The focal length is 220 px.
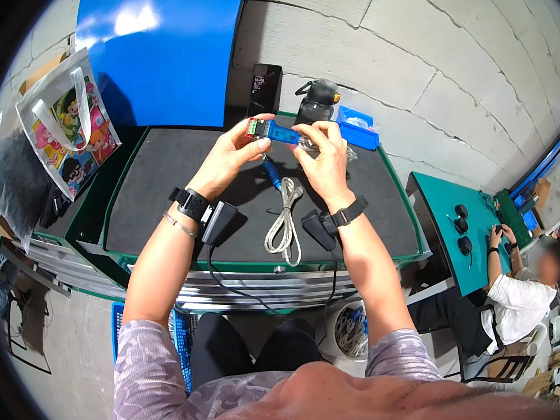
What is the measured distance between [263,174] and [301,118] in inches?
7.74

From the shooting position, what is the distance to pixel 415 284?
1.372 metres

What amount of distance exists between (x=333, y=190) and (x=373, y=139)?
35.1cm

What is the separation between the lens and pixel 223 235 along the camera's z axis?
0.336 meters

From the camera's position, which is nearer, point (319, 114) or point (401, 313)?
point (401, 313)

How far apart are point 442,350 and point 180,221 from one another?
185.2cm

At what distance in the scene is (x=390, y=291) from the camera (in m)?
0.318

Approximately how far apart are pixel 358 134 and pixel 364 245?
0.375 meters

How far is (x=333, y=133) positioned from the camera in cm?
32.9

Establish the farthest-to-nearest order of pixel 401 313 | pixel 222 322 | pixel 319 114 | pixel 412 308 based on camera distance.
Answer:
pixel 412 308 → pixel 222 322 → pixel 319 114 → pixel 401 313

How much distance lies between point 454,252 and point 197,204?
0.880 m

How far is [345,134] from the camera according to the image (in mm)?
575

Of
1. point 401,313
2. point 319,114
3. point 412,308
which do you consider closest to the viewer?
point 401,313

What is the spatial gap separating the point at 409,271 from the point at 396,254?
1.320 m

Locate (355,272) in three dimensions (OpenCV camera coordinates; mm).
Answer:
(130, 109, 347)

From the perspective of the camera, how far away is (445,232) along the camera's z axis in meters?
0.673

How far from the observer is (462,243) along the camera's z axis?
0.639 meters

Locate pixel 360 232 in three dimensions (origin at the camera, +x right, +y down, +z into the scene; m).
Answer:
(0.133, 0.037, 0.336)

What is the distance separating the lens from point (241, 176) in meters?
0.449

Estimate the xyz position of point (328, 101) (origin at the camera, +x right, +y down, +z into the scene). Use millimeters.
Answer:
(113, -268, 475)

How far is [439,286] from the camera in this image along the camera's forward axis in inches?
26.69

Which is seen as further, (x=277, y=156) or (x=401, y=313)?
(x=277, y=156)
